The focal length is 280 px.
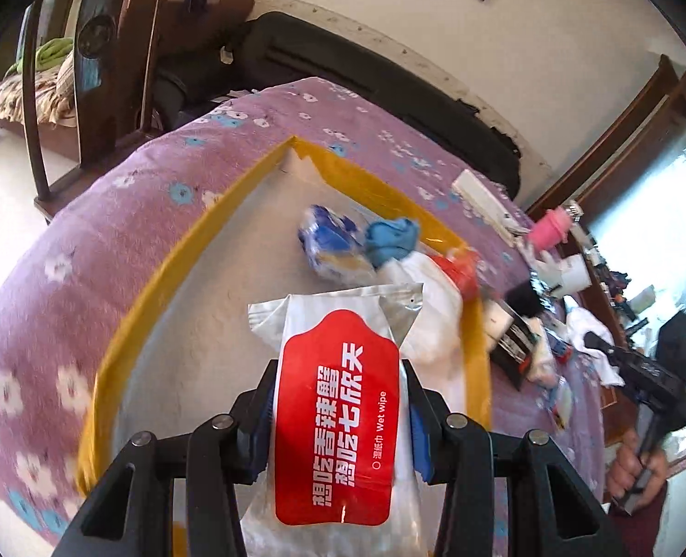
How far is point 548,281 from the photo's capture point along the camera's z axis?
1.631ft

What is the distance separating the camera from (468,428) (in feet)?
0.230

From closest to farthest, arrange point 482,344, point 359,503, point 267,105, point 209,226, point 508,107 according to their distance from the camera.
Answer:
point 359,503, point 209,226, point 482,344, point 267,105, point 508,107

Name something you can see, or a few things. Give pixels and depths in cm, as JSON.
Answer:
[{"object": "black sofa", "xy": [379, 98], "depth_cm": 127.4}]

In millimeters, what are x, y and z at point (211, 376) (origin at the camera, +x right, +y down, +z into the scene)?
(-73, 54, 139)

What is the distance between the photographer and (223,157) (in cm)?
24.0

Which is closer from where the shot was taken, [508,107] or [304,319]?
[304,319]

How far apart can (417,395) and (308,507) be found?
0.054 metres

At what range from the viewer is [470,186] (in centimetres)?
59.8

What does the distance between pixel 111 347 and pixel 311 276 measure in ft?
0.494

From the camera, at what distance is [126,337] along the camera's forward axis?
0.096m

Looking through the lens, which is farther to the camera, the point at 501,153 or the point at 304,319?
the point at 501,153

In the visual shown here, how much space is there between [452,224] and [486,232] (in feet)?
0.416

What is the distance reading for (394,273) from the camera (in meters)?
0.228

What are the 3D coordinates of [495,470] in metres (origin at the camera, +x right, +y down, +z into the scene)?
(0.046, 0.056, 0.061)

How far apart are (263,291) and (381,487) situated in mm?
144

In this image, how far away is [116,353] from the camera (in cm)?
9.0

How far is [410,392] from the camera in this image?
9.4 centimetres
